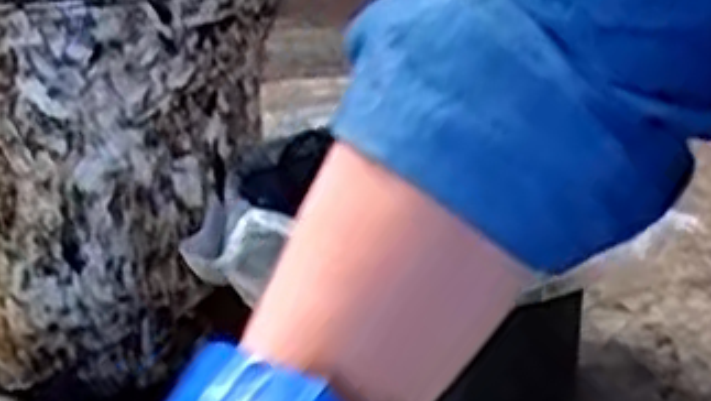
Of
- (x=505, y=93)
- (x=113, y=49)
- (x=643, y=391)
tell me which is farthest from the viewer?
(x=643, y=391)

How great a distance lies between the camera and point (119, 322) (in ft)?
3.109

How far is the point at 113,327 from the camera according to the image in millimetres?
947

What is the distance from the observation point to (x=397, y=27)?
402 millimetres

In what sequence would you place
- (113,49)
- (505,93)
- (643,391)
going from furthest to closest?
1. (643,391)
2. (113,49)
3. (505,93)

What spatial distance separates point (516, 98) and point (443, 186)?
1.36 inches

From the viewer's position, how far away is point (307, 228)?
407mm

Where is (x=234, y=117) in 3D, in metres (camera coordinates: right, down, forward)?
(-0.092, -0.063, 0.960)

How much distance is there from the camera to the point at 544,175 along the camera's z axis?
0.392 meters

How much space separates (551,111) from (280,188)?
2.039ft

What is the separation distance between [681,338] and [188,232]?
42.7 centimetres

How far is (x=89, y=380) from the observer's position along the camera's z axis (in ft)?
3.159

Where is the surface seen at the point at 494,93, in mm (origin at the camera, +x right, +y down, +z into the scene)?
(42, -32, 381)

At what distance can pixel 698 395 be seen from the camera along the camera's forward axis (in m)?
0.985

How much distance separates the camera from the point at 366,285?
1.293ft

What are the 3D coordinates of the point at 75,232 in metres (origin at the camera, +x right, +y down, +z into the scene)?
(-0.202, 0.023, 0.911)

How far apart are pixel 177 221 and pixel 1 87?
6.37 inches

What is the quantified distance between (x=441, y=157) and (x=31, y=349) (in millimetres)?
644

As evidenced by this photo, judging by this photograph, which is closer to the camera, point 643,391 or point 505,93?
point 505,93

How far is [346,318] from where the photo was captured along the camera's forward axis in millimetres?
391

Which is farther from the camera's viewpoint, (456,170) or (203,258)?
(203,258)

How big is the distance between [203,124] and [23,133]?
129mm

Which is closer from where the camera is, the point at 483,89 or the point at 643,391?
the point at 483,89
